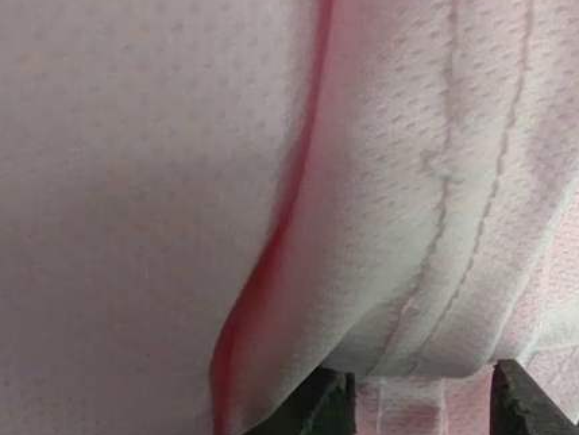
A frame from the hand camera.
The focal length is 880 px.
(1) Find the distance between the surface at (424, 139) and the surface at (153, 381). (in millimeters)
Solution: roughly 51 millimeters
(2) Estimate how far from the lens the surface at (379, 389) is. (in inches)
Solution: Roughly 5.5 inches from the viewpoint.
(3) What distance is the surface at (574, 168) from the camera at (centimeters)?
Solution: Looks like 11.2 centimeters.
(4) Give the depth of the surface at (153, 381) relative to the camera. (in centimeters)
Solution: Estimated at 12.4 centimeters.
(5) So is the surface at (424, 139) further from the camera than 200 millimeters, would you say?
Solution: No.
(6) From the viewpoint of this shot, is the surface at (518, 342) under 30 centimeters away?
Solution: Yes.
